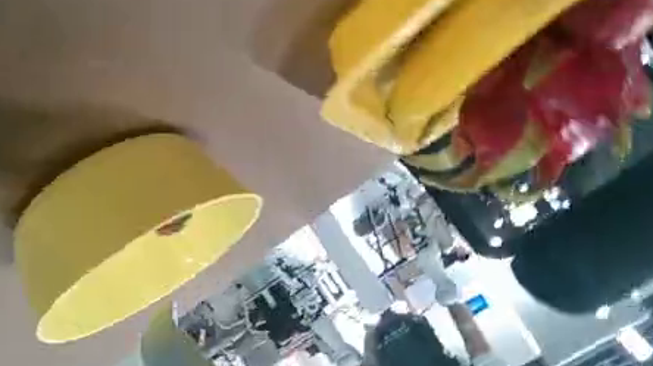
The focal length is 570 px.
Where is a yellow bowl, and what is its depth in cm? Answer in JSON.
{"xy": [127, 225], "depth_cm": 21.2}
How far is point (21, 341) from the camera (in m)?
0.414
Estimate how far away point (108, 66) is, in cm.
19.2
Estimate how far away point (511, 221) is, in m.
1.220
